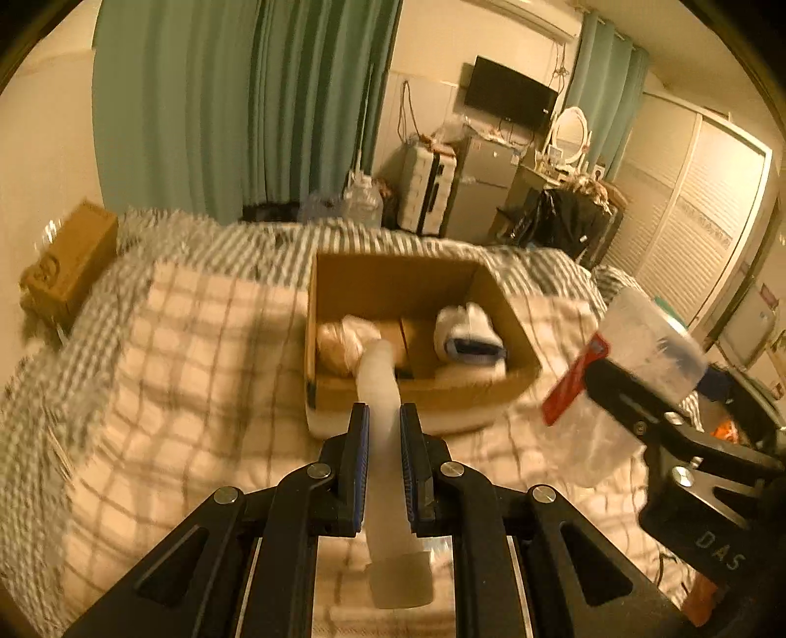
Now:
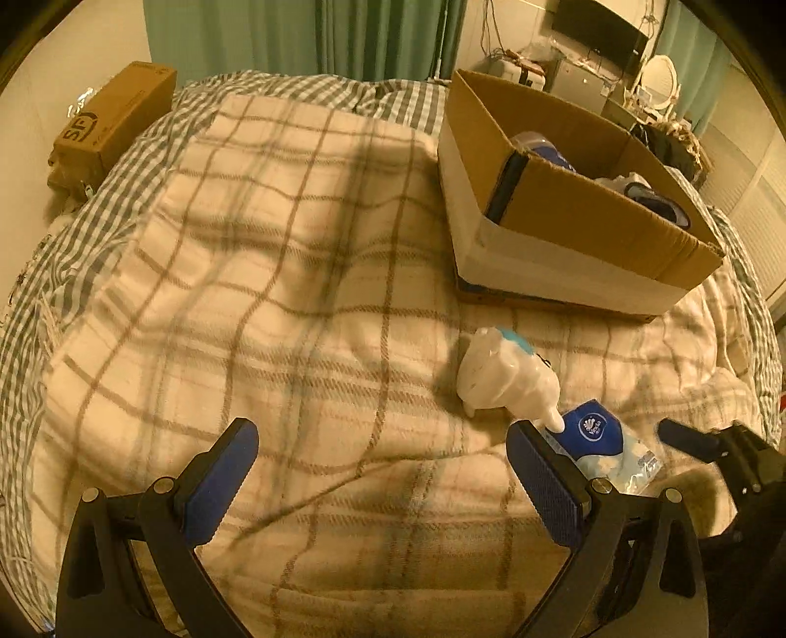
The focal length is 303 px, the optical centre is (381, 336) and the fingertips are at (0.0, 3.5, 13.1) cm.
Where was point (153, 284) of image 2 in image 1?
[127, 432]
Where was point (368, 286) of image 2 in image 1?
[259, 438]
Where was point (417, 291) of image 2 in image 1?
[288, 440]
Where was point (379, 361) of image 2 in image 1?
[265, 486]
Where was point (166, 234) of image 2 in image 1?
[130, 398]
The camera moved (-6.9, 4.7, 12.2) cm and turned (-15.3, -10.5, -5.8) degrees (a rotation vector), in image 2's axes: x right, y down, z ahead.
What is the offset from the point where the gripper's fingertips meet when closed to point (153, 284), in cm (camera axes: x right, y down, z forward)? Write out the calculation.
Match in image 1: (127, 432)
Lens distortion: too large to triangulate
Depth: about 17.4 cm
Right of the camera: about -16.8 cm
Down from the camera: about -3.8 cm
Offset = (right, down, depth) - fingertips = (-16.8, -3.8, 17.4) - (0.0, 3.5, 13.1) = (-16.8, -7.3, 4.3) cm
Would closing now pinch that exact spot? no
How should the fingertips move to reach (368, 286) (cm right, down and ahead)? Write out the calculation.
Match in image 1: (259, 438)
Lens distortion: too large to triangulate
Depth: about 19.9 cm
Right of the camera = (x - centre x) * depth / focal length = (368 - 381) * 19.9 / 303 = -0.9 cm
Down from the camera = (y - centre y) * depth / focal length = (286 - 336) * 19.9 / 303 = -3.3 cm
Offset = (right, down, depth) - fingertips = (-0.9, -3.3, 19.9) - (0.0, 3.5, 13.1) = (-0.9, -6.8, 6.8) cm
Would closing now pinch that exact spot? no
